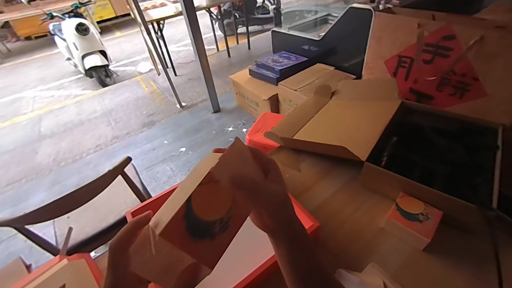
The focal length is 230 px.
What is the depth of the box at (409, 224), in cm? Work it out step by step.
Edge pixels: (390, 210), (435, 232)
Actual size ≈ 11.3 cm
Size in pixels = sqrt((435 - 390)^2 + (232 - 210)^2) = 50 px
Depth = focal length * actual size / size in pixels = 230 * 11.3 / 50 = 52.0 cm
